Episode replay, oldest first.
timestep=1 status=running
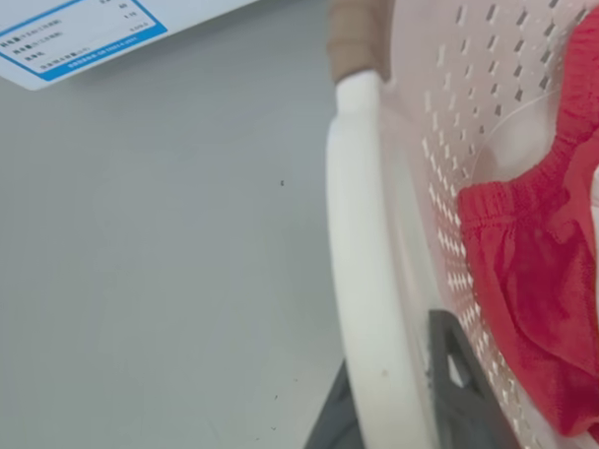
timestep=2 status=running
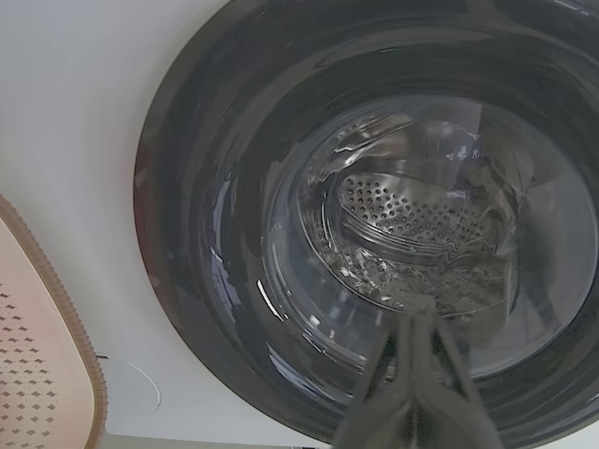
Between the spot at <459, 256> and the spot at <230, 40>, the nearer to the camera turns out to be the spot at <230, 40>.
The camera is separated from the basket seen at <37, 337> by 0.522 m.
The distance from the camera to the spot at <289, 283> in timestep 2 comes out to 0.482 m.
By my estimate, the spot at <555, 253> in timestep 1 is 0.172 m from the camera.
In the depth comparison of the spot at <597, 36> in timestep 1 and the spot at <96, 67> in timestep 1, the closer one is the spot at <597, 36> in timestep 1.
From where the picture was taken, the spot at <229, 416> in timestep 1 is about 0.250 m away.
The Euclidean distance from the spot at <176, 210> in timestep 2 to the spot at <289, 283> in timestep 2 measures 0.122 m.
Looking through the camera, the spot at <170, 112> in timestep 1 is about 0.279 m away.
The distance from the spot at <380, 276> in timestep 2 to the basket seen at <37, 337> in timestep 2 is 0.337 m.
